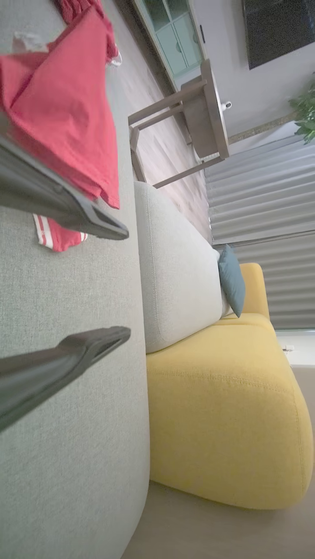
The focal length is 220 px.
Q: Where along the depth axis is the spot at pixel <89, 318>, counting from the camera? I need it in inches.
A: 12.3 inches.
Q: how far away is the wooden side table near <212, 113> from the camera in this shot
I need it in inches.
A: 37.3 inches.
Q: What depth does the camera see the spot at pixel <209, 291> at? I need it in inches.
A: 47.9 inches.
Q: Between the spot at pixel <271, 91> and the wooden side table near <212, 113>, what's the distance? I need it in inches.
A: 103.9 inches.
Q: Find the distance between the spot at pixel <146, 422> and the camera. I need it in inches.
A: 18.2 inches.
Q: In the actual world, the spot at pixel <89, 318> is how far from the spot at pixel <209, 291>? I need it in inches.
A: 40.1 inches.
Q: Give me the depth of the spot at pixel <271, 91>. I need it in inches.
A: 101.0 inches.
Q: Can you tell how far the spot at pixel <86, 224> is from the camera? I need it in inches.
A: 3.4 inches.
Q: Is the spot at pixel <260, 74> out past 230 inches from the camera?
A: No.
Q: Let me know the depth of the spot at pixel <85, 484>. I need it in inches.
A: 10.8 inches.
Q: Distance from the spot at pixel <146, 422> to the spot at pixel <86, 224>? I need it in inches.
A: 19.7 inches.
